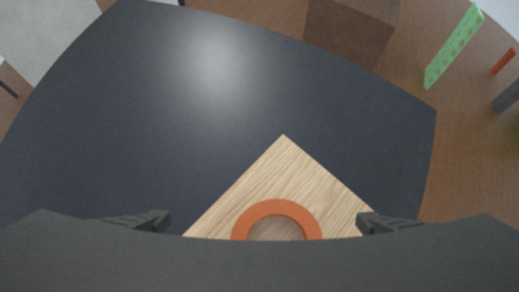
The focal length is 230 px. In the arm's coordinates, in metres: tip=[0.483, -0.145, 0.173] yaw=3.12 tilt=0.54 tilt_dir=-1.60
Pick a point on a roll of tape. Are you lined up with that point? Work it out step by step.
Roll of tape: pixel (276, 208)
Where the gripper would land: (262, 231)
Error right in the image ≈ 0.017 m
Error up in the image ≈ 0.027 m
Image right, in the arm's axes = (cos(yaw), sin(yaw)) = (cos(3.12), sin(3.12)) = (-1.000, 0.022)
Image up, in the arm's axes = (-sin(yaw), cos(yaw)) = (-0.022, -1.000)
Move = error right * image right + error up * image up = 0.017 * (-1.000, 0.022) + 0.027 * (-0.022, -1.000) = (-0.018, -0.027) m
New position = tip + move = (0.483, -0.145) + (-0.018, -0.027) = (0.465, -0.172) m
Length of the move = sqrt((-0.018)^2 + (-0.027)^2) = 0.032 m
Lined up (within 0.02 m)? 0.032 >= 0.02, so no
